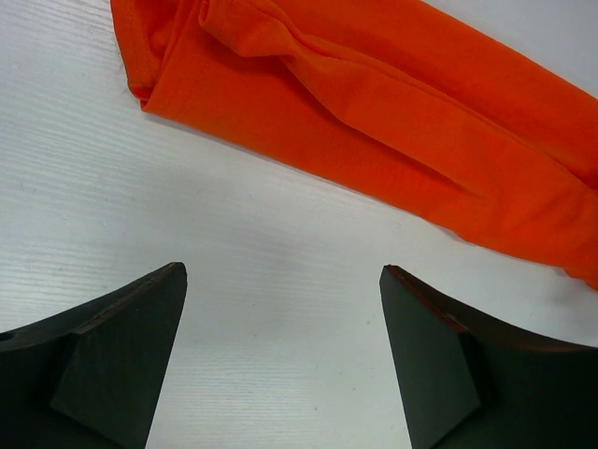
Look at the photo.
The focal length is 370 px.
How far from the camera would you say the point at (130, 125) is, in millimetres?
213
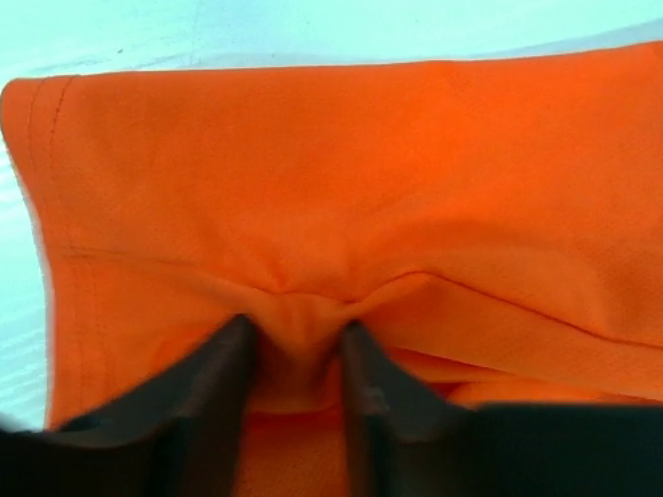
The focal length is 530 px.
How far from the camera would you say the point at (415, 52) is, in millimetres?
175
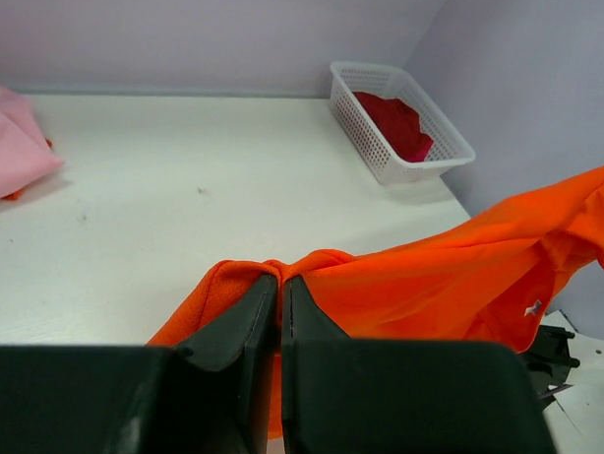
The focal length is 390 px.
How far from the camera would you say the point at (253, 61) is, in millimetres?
865
